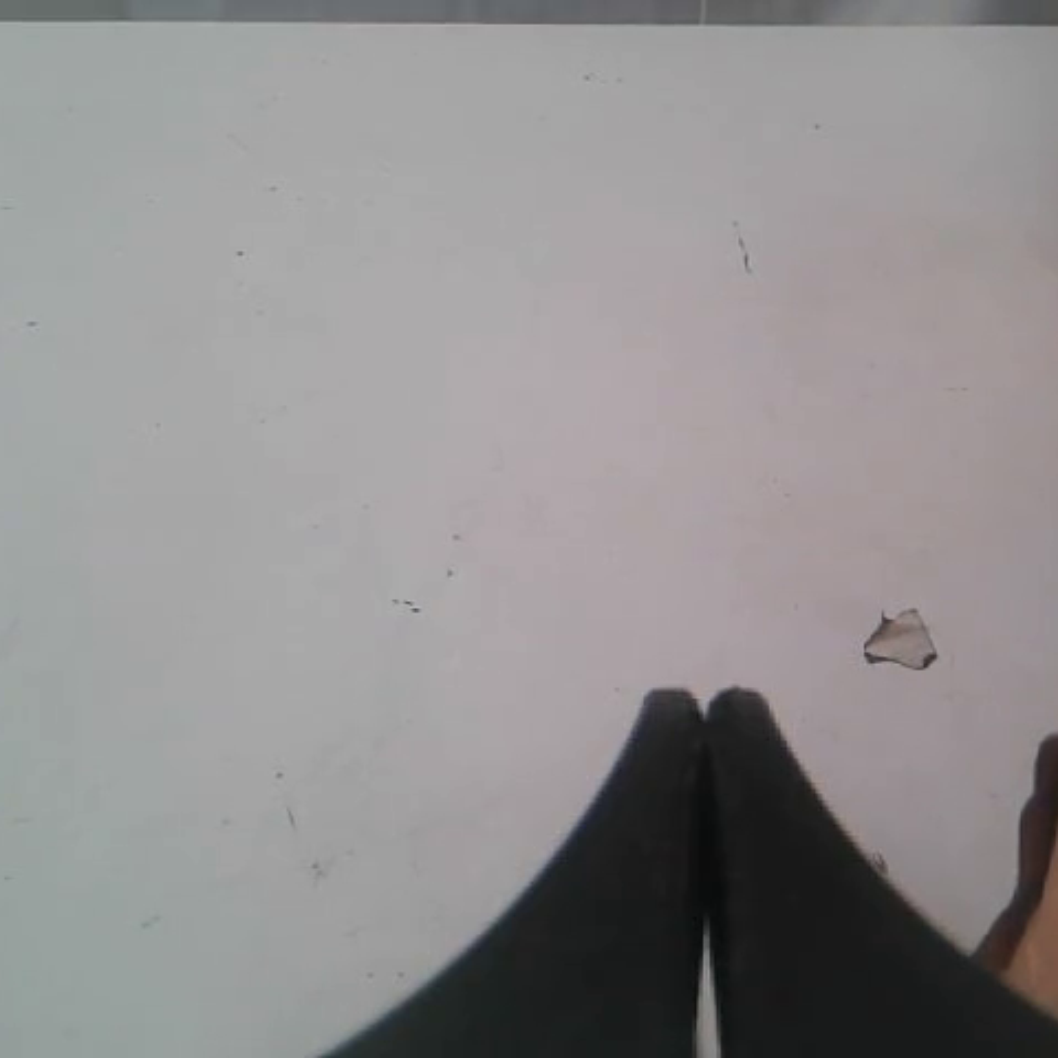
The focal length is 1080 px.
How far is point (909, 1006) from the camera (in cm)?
6.3
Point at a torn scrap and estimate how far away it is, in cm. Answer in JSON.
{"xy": [900, 640], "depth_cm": 31.9}
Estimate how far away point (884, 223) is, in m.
0.504
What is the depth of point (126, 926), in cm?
24.3
